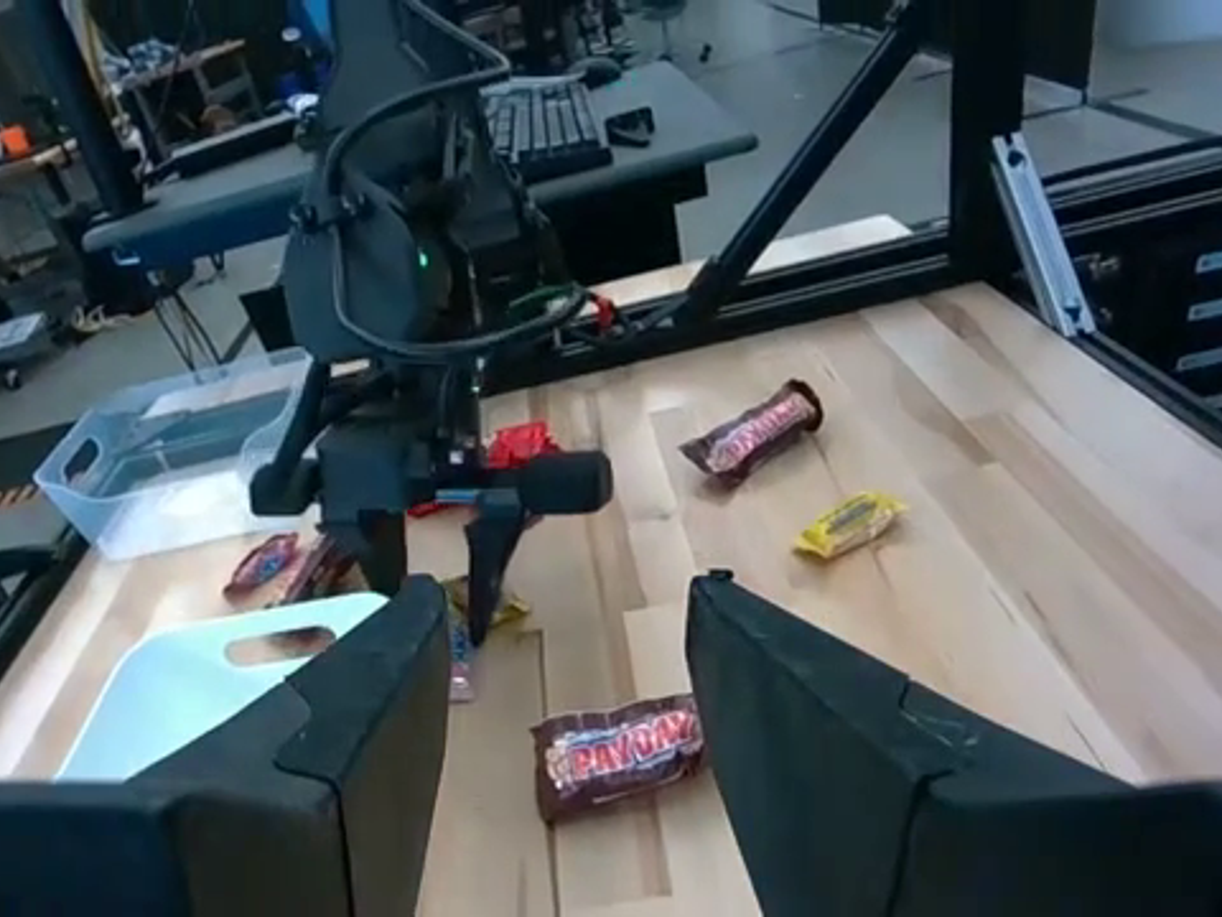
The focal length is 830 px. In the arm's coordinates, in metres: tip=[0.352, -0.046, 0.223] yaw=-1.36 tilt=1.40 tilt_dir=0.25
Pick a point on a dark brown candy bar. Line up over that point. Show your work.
Dark brown candy bar: at (609, 752)
Spot straight below the gripper: below the image
Offset right in the image ≈ -0.013 m
Offset up in the image ≈ 0.149 m
Image right, in the arm's axes = (cos(yaw), sin(yaw)) = (cos(-1.36), sin(-1.36)) = (0.209, -0.978)
Image up, in the arm's axes = (-sin(yaw), cos(yaw)) = (0.978, 0.209)
Move = offset right * image right + offset up * image up = -0.013 * (0.209, -0.978) + 0.149 * (0.978, 0.209) = (0.143, 0.044) m
Target = tip + move = (0.352, -0.046) + (0.143, 0.044) = (0.495, -0.002) m
Distance to move = sqrt(0.143^2 + 0.044^2) = 0.150 m
Lined up before the move (within 0.02 m)? 0.150 >= 0.02, so no
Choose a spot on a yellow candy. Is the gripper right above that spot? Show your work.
Yellow candy: at (854, 523)
Spot straight below the gripper: below the image
Offset right in the image ≈ 0.131 m
Offset up in the image ≈ 0.274 m
Image right, in the arm's axes = (cos(yaw), sin(yaw)) = (cos(-1.36), sin(-1.36)) = (0.209, -0.978)
Image up, in the arm's axes = (-sin(yaw), cos(yaw)) = (0.978, 0.209)
Move = offset right * image right + offset up * image up = 0.131 * (0.209, -0.978) + 0.274 * (0.978, 0.209) = (0.295, -0.071) m
Target = tip + move = (0.352, -0.046) + (0.295, -0.071) = (0.647, -0.117) m
Distance to move = sqrt(0.295^2 + (-0.071)^2) = 0.303 m
Lined up (within 0.02 m)? 0.303 >= 0.02, so no
